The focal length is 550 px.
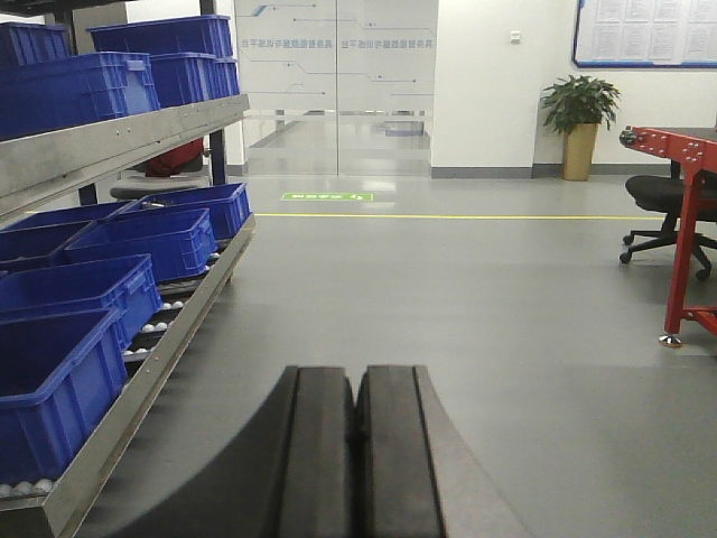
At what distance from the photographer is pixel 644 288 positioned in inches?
104.53

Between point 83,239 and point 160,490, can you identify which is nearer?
point 160,490

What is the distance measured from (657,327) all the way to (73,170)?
2211 mm

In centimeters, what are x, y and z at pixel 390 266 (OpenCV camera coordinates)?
(24.3, 12.0, 296.1)

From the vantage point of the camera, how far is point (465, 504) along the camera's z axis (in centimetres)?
7.8

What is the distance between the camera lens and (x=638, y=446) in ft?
5.091

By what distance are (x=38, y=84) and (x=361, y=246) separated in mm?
2209

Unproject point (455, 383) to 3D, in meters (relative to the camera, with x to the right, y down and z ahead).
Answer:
(0.369, 0.469, 1.851)

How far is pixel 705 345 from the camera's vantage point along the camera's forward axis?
210.4 cm

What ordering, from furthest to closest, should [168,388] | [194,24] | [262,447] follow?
[194,24] > [168,388] > [262,447]

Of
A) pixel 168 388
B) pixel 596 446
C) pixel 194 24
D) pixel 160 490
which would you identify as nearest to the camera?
pixel 160 490

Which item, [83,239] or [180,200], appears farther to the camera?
[180,200]

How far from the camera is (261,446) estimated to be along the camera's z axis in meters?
0.088

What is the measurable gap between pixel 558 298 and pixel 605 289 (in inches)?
11.21

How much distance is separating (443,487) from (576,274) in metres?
3.002

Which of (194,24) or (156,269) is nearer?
(156,269)

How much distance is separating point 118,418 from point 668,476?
4.441 feet

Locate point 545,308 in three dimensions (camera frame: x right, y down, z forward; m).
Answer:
(0.875, 0.284, 2.425)

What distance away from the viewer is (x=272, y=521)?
0.074 meters

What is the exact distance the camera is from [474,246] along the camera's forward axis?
3.289m

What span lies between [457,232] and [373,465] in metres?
3.542

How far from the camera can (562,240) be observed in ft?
11.099

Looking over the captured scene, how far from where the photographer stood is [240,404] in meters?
1.741
